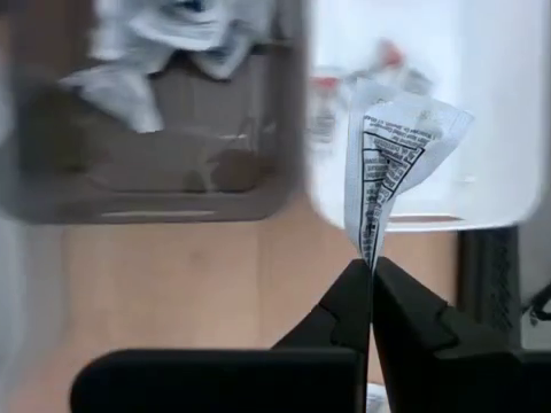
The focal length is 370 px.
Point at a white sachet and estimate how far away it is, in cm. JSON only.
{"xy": [111, 85], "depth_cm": 22.2}
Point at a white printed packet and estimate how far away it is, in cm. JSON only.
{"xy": [406, 130], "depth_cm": 10.8}
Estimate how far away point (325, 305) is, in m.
0.073
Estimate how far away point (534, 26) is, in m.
0.221
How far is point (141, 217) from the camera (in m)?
0.244
